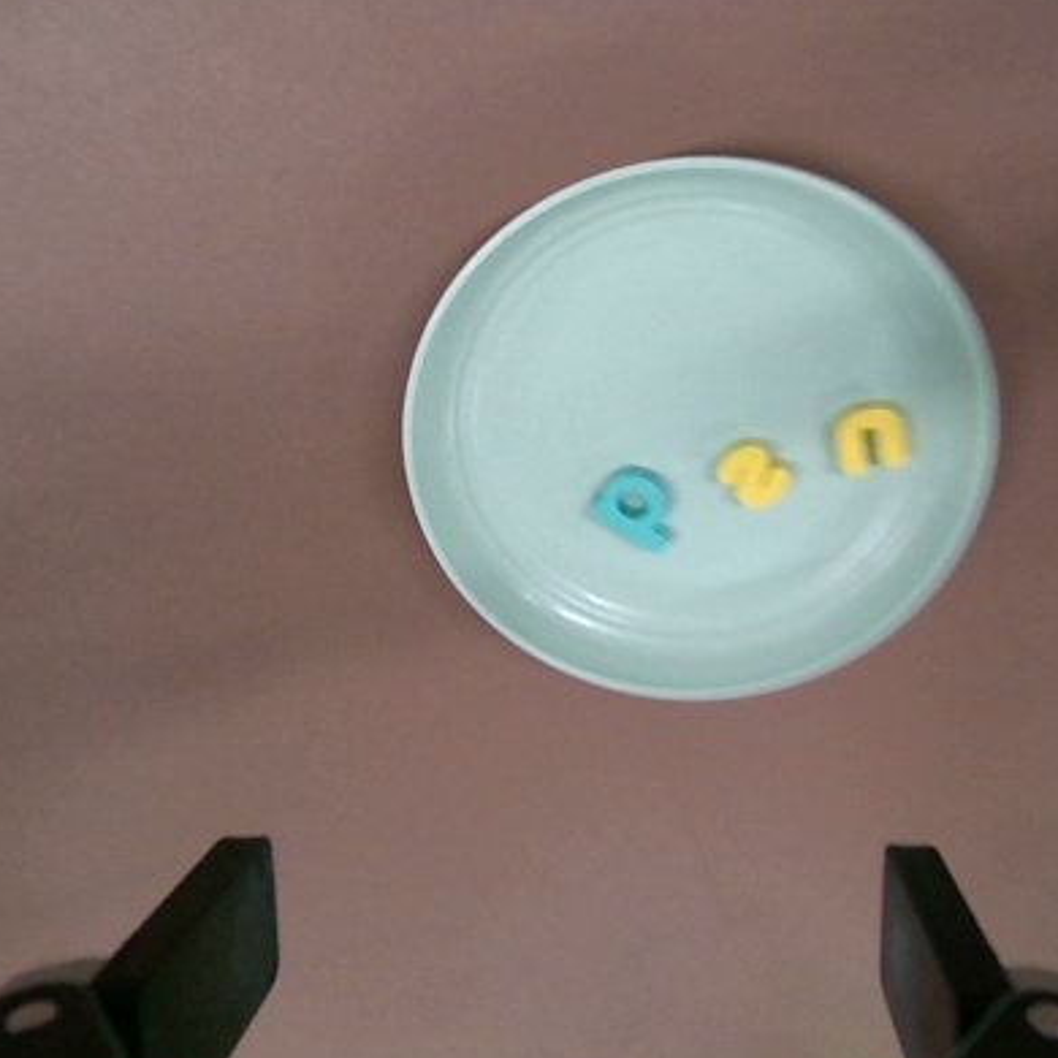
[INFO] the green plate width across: 20 cm
